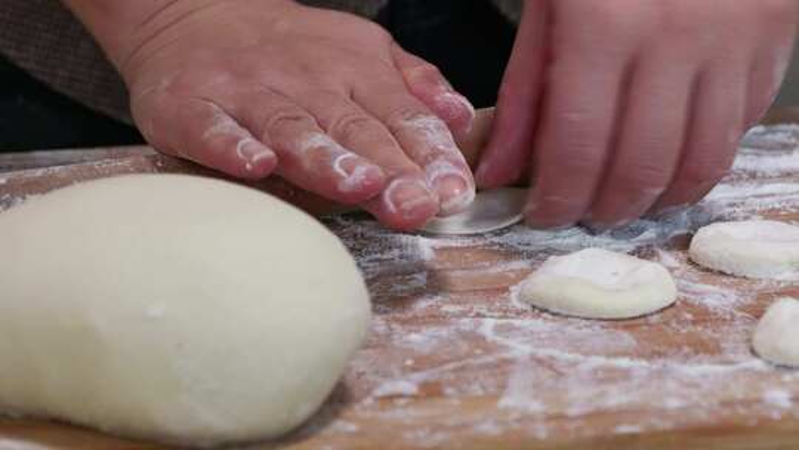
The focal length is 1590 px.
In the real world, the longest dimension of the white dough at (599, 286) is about 0.049m.
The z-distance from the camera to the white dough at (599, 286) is 0.510m.
